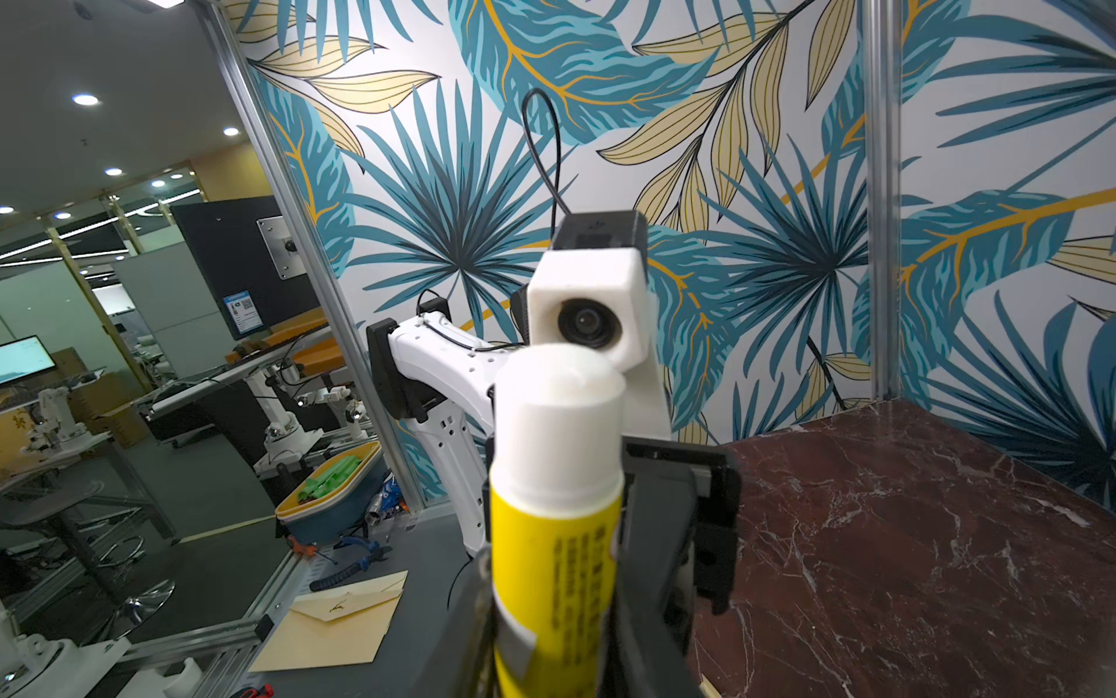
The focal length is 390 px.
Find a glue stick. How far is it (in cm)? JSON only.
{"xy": [544, 575], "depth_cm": 6.9}
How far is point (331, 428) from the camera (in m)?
1.39
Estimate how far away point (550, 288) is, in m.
0.11
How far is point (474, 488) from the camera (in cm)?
49.3
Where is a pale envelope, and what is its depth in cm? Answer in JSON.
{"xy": [331, 631], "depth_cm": 64.8}
